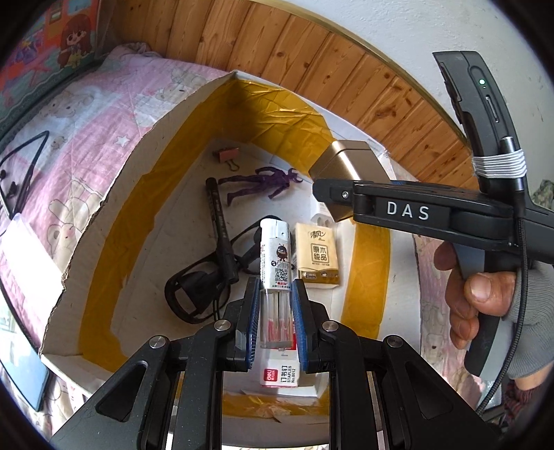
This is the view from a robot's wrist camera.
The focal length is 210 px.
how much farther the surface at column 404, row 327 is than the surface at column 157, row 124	2.0 cm
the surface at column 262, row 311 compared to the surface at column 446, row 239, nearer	the surface at column 446, row 239
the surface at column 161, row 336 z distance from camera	6.8 cm
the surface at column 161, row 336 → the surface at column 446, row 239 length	12.2 cm
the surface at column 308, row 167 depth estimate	30.1 cm
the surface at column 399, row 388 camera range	4.2 cm
